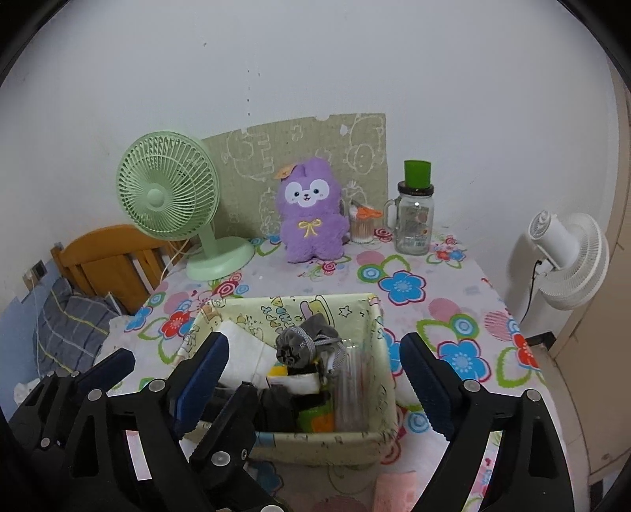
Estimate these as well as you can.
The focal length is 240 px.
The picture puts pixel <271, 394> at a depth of 19.6 cm.
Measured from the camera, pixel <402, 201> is 42.4 cm away.
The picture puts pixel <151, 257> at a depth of 66.1 cm.
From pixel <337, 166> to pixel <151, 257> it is 62.8 cm.
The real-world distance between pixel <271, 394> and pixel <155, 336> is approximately 29.4 cm.
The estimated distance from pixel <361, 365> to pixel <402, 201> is 31.6 cm.
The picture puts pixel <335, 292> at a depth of 40.8 cm.
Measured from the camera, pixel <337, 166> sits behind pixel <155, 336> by 16.2 cm.
